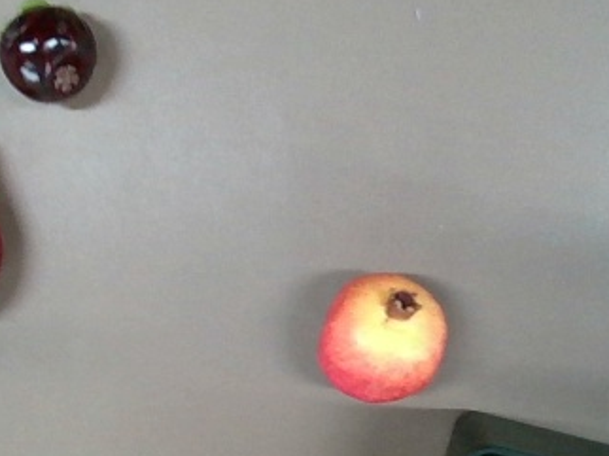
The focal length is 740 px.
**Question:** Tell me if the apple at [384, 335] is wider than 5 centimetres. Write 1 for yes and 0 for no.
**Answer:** 1

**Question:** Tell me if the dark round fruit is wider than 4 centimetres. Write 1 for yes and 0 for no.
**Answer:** 1

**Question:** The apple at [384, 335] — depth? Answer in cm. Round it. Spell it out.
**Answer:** forty-two centimetres

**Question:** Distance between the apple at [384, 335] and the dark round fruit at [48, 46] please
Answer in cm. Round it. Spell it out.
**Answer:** twenty-seven centimetres

